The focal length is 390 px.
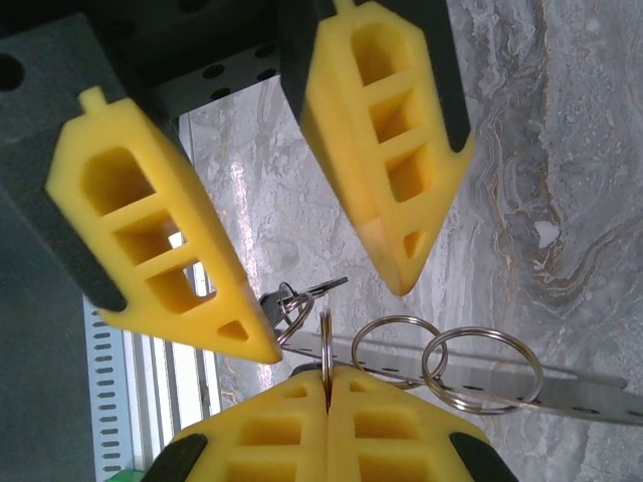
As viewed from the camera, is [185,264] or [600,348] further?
[600,348]

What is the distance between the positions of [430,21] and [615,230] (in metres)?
0.312

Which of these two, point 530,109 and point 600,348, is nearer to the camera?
point 600,348

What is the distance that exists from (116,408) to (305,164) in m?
0.285

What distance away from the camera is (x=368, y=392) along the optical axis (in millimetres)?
79

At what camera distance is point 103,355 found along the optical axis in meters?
0.368

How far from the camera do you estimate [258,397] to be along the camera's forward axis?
7.7 centimetres

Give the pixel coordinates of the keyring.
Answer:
[327,339]

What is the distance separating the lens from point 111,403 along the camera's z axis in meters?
0.361

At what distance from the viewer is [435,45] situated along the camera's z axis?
0.077 meters

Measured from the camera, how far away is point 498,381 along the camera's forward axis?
0.307 m

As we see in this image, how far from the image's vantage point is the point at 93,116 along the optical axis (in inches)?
2.57

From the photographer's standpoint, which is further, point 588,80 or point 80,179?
point 588,80

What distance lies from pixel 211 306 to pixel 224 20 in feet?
0.217

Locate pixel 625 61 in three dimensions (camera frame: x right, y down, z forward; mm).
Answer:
(246, -146, 317)

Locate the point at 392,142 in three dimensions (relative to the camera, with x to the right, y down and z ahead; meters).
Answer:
(0.014, -0.021, 0.081)

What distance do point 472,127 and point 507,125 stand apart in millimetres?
28

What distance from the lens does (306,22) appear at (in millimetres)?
77
